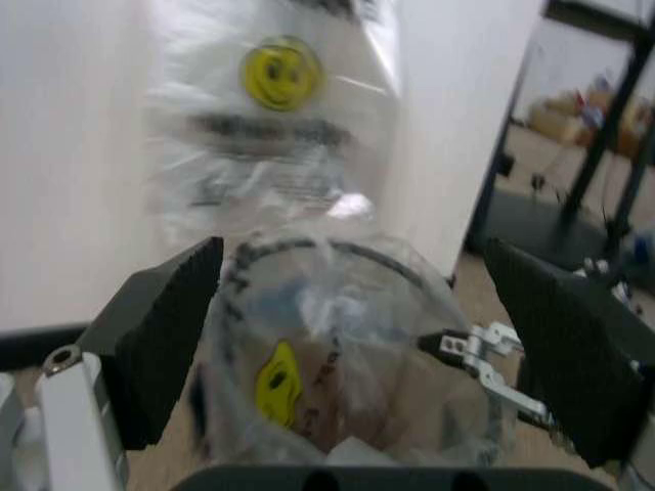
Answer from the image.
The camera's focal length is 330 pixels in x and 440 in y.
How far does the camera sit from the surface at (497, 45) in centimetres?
roughly 62.2 centimeters
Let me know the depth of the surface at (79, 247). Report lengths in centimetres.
roughly 44.4 centimeters
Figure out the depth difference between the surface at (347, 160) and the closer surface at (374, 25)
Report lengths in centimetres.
roughly 7.1 centimeters
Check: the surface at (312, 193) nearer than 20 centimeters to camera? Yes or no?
no
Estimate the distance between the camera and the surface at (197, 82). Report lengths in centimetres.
roughly 38.1 centimeters
